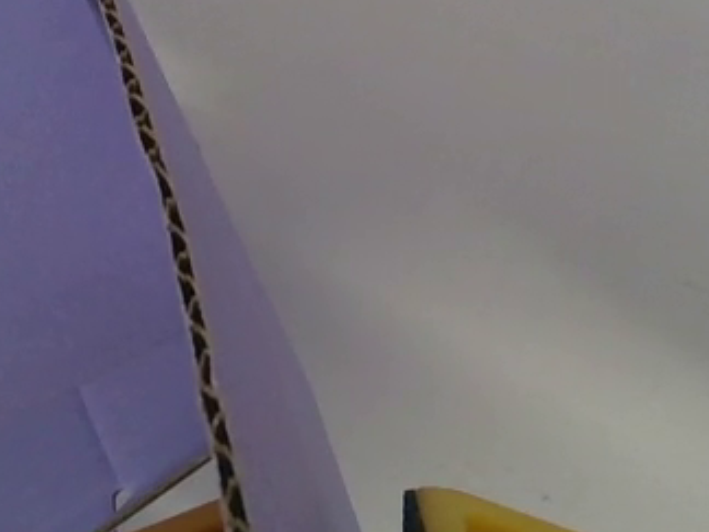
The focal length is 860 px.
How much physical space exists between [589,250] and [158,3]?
0.639 ft

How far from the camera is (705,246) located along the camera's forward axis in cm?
27.6

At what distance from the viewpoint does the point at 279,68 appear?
1.054ft

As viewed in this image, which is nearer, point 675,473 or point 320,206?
point 675,473

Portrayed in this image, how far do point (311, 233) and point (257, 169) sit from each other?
3.3 centimetres

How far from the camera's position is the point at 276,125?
315 mm

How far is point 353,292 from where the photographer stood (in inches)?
11.56

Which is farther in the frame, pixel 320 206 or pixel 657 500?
pixel 320 206

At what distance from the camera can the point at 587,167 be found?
290 millimetres

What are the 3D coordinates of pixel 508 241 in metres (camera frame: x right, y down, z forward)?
(0.052, -0.008, 0.288)

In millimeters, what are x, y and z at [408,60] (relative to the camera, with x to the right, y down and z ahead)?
(20, -76, 313)

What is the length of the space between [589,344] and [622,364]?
0.038ft

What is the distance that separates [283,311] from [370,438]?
0.172 ft

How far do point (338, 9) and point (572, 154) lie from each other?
0.106m

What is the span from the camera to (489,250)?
0.289 meters

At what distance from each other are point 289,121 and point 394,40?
0.050 m

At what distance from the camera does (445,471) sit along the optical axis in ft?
0.897

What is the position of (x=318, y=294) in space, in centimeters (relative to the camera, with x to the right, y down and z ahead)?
(-1.2, 0.9, 29.6)

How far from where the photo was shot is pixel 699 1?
0.298 metres

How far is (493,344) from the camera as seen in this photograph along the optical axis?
28.1cm
